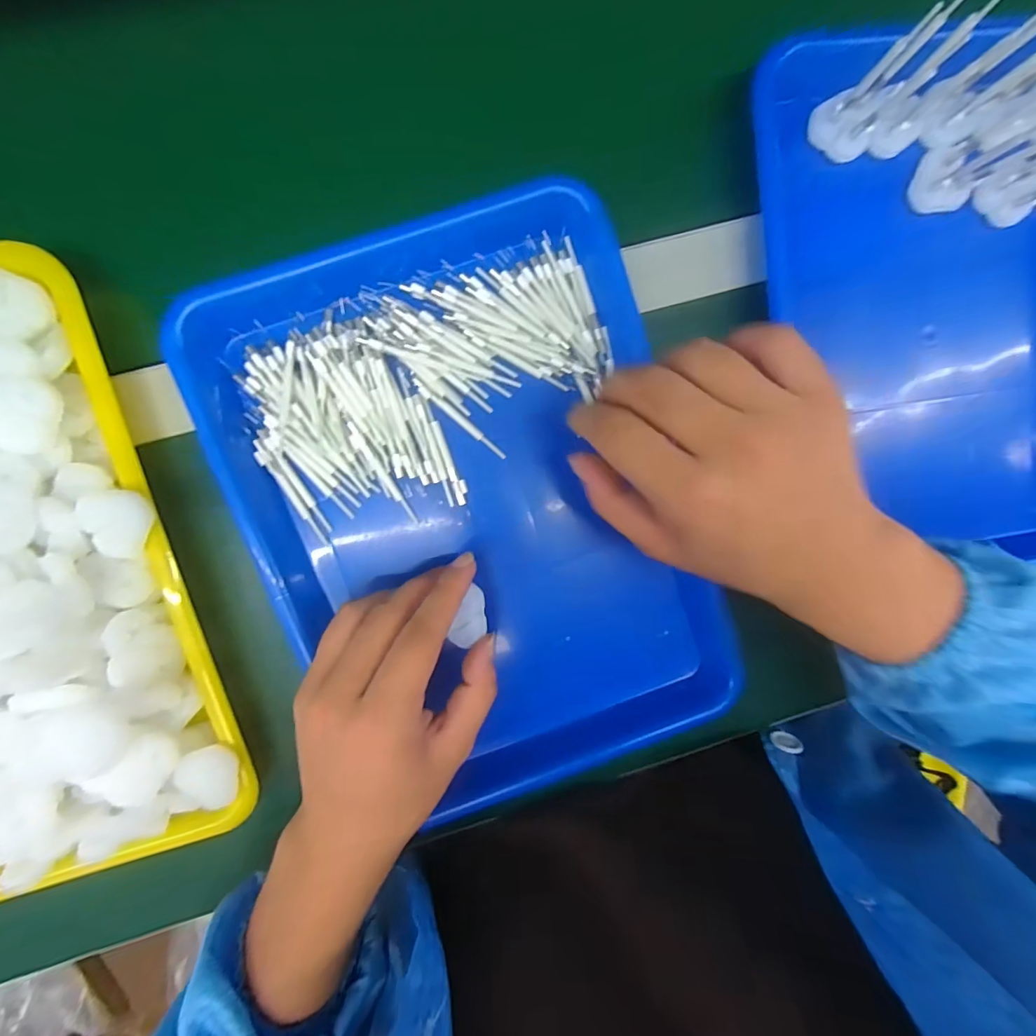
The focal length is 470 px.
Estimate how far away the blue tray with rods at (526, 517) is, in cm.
29.2
